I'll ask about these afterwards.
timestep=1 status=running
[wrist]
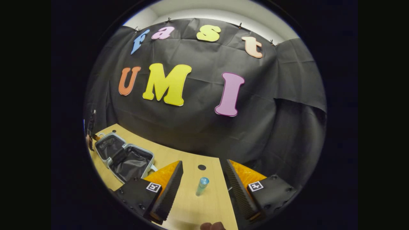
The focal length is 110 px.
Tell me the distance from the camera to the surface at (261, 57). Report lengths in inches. About 25.1 in
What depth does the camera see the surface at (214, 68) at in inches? About 27.2 in
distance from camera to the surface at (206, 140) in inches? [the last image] About 32.6 in
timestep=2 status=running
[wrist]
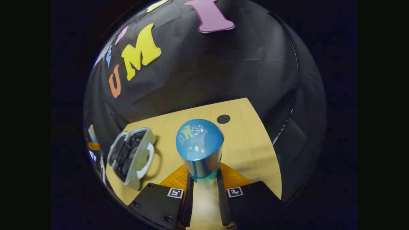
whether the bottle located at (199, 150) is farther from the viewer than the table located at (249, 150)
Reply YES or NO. NO
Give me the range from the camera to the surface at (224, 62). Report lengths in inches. About 18.0 in
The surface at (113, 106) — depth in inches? About 24.4 in
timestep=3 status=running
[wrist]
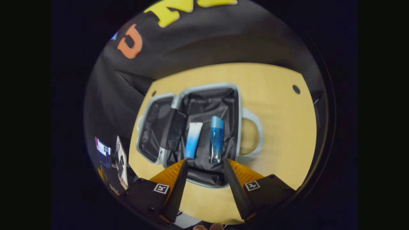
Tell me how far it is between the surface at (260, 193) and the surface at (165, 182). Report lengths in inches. About 3.4 in
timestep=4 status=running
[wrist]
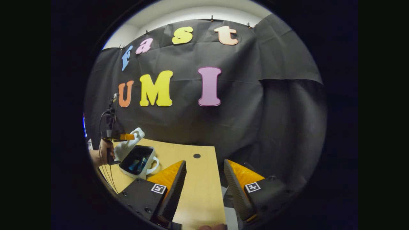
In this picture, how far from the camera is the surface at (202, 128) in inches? About 35.2 in
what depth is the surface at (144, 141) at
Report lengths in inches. About 36.5 in
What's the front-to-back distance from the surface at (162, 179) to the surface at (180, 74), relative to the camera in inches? About 26.7 in
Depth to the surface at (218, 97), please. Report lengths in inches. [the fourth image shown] About 31.9 in
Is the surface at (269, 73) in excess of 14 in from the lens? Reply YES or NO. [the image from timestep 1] YES
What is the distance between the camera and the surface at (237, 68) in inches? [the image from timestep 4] About 28.4 in
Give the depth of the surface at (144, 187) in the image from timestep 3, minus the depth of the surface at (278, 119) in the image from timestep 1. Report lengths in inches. -26.7 in
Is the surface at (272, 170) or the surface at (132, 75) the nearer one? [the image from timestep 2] The surface at (272, 170)
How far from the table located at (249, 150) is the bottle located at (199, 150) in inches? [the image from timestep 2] About 11.4 in
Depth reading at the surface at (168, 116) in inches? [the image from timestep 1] About 30.9 in
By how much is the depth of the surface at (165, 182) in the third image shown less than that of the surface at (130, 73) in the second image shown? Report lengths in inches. 15.9 in
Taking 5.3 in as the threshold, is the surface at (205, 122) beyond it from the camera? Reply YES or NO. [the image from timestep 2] NO
